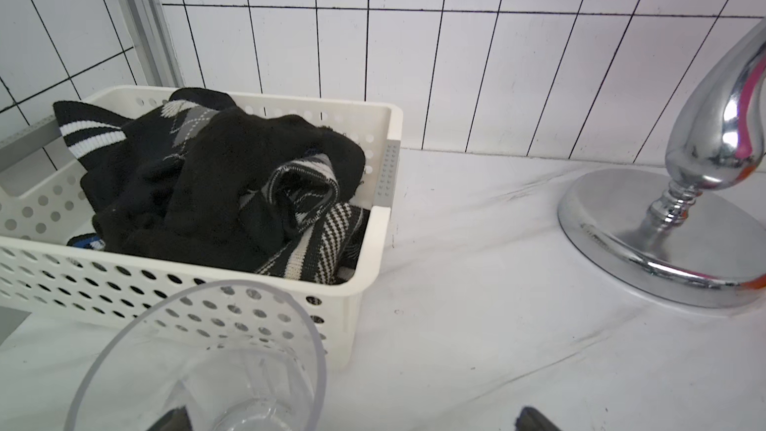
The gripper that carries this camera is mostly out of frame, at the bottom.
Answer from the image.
Tell me the sideways distance I'd have to cover to line up with the white basket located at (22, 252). Tell me briefly.
Should be 179 millimetres to the left.
Going 180 millimetres along the direction the fingers point: short of the white basket still?
no
